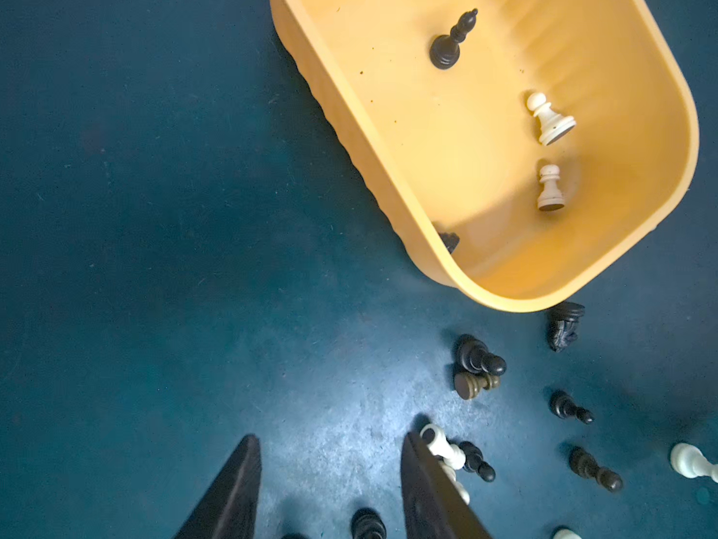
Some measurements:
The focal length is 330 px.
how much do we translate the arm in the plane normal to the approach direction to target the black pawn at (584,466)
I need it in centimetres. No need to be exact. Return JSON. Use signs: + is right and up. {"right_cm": 17, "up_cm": -12}
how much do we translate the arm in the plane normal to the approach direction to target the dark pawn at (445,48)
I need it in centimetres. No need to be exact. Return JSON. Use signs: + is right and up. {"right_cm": 7, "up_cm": 11}
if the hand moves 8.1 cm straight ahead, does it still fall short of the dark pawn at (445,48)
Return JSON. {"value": true}
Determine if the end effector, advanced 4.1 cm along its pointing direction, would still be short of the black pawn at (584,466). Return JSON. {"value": true}
